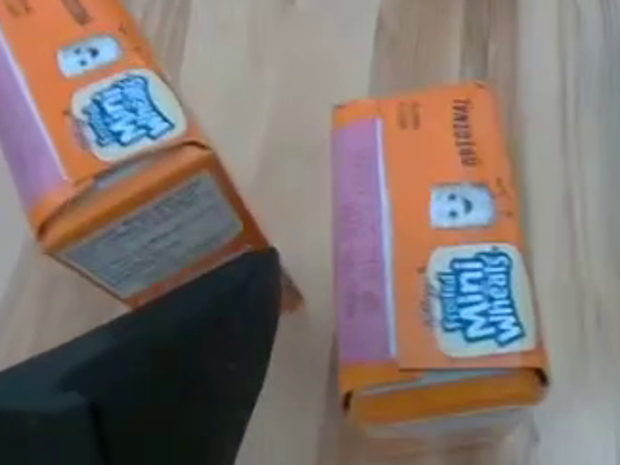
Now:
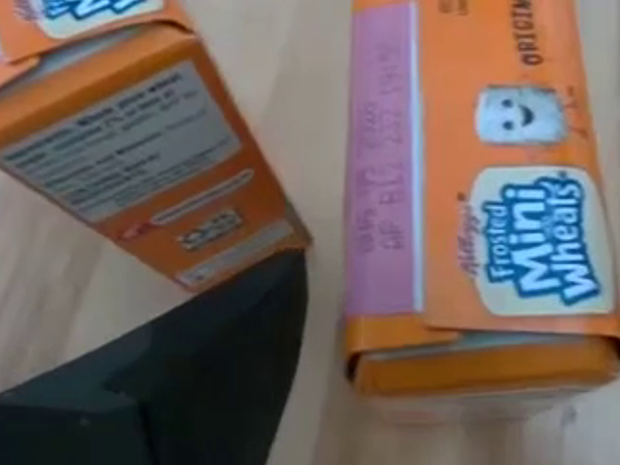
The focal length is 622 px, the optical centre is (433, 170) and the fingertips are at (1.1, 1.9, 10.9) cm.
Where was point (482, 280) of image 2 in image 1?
[439, 332]
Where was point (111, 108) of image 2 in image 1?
[148, 210]
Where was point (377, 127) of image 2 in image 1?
[356, 219]
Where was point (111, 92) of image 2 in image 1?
[148, 199]
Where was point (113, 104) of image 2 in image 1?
[149, 207]
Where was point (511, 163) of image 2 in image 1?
[457, 242]
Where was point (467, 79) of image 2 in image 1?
[422, 179]
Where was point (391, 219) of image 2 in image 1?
[369, 289]
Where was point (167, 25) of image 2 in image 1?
[191, 145]
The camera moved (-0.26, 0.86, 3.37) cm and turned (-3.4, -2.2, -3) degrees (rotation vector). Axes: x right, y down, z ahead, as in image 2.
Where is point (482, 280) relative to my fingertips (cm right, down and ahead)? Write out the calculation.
Match in image 1: (439, 332)
Lens distortion: small
Corrected for the turn = (439, 332) rotated by (3.4, 2.2, 3) degrees = (455, 294)
Parallax in x = 455 − 482 = -27 px
Pixels from centre = 455 − 433 = 22 px
Depth = (focal length × move right − pixels from centre × move ahead) ÷ parallax = (622 × (-0.26) − 22 × 3.37) ÷ (-27) = (-161.72 − 74.14) ÷ (-27) = -235.86 ÷ (-27) = 8.7 cm
Right of the camera = (x − centre x) × depth ÷ focal length = (482 − 433) × 8.7 ÷ 622 = 0.7 cm
Down from the camera = (y − centre y) × depth ÷ focal length = (280 − 170) × 8.7 ÷ 622 = 1.5 cm
From the fingertips = (right, down, depth) − fingertips = (0.7, 1.5, 8.7) − (1.1, 1.9, 10.9) = (-0.4, -0.4, -2.2) cm
Is that point where the fingertips would close? maybe
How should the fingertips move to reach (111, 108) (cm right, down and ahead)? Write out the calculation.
Match in image 1: (148, 210)
Lens distortion: small
Corrected for the turn = (148, 210) rotated by (3.4, 2.2, 3) degrees = (176, 159)
Parallax in x = 176 − 111 = 65 px
Pixels from centre = 176 − 433 = -257 px
Depth = (focal length × move right − pixels from centre × move ahead) ÷ parallax = (622 × (-0.26) − (-257) × 3.37) ÷ 65 = (-161.72 − (-866.09)) ÷ 65 = 704.37 ÷ 65 = 10.8 cm
Right of the camera = (x − centre x) × depth ÷ focal length = (111 − 433) × 10.8 ÷ 622 = -5.6 cm
Down from the camera = (y − centre y) × depth ÷ focal length = (108 − 170) × 10.8 ÷ 622 = -1.1 cm
From the fingertips = (right, down, depth) − fingertips = (-5.6, -1.1, 10.8) − (1.1, 1.9, 10.9) = (-6.7, -3.0, -0.1) cm
Is that point where the fingertips would close? no
